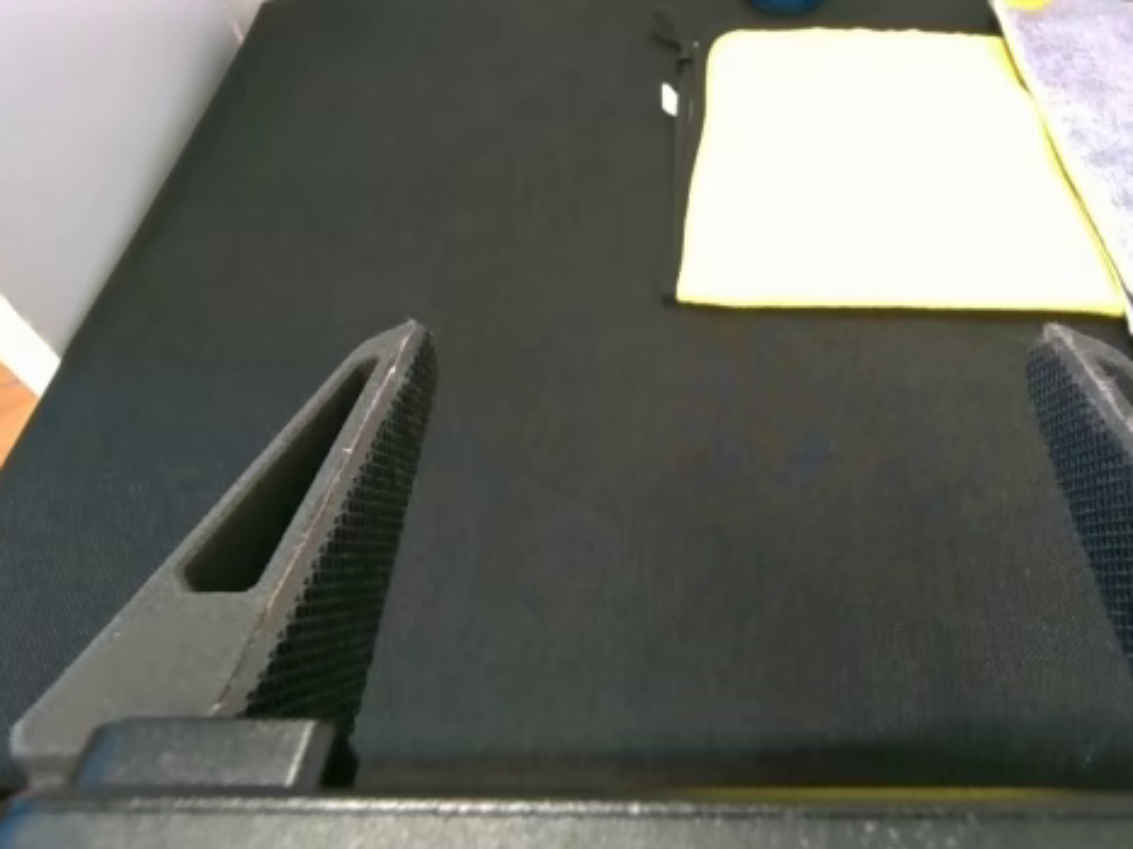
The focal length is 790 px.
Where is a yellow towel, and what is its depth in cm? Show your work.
Location: (881, 171)
Edges: (694, 164), (1062, 176)
Size in pixels = sqrt((1062 - 694)^2 + (176 - 164)^2) = 368 px
True size ≈ 22.1 cm
Distance = focal length * true size / size in pixels = 790 * 22.1 / 368 = 47.4 cm
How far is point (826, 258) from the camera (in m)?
0.427
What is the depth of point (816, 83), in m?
0.524
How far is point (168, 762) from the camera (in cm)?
6.1
